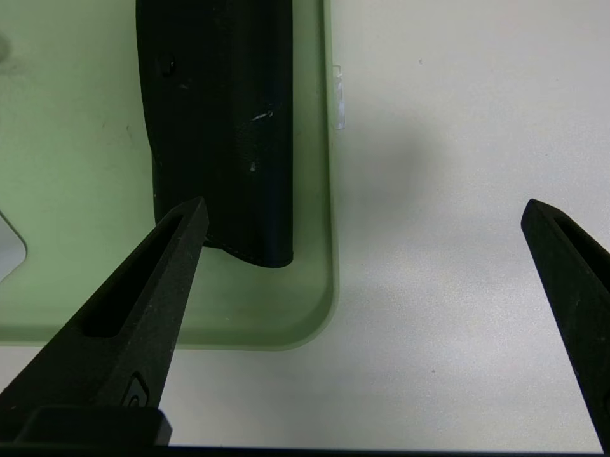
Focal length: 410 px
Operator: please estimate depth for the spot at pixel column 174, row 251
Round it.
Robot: 9 cm
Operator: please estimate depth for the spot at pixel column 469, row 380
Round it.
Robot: 21 cm
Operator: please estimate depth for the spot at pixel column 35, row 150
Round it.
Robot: 23 cm
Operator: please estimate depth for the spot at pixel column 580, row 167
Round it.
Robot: 19 cm
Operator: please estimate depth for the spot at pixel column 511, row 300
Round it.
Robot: 20 cm
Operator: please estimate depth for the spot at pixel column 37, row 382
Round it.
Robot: 6 cm
